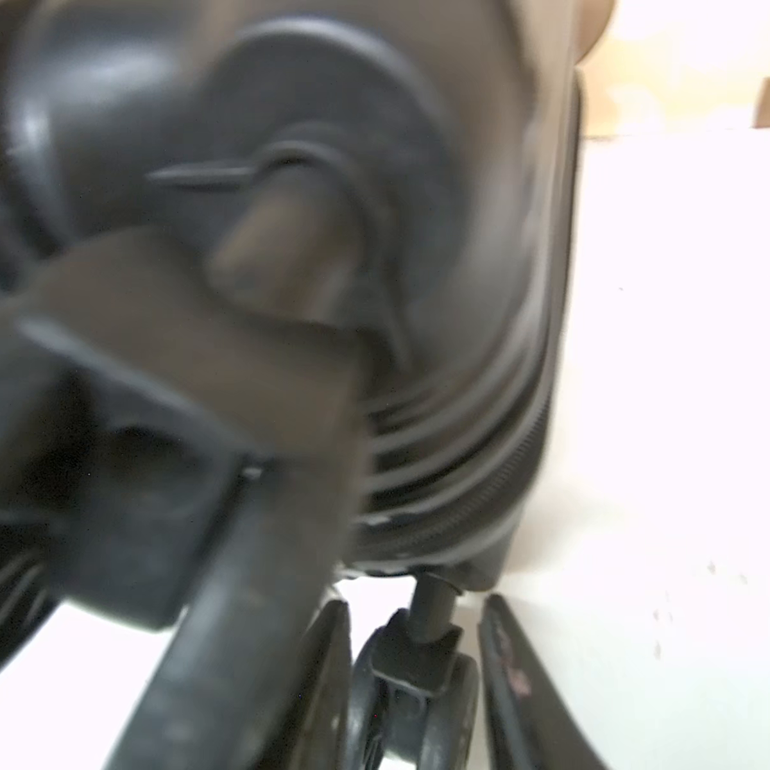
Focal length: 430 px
Looking at the wrist feed, should the fingers be moved up or down to point at the caster at (409, 672)?
down

How far must you still advance to be level with the caster at (409, 672) in meters? Number only.
0.030

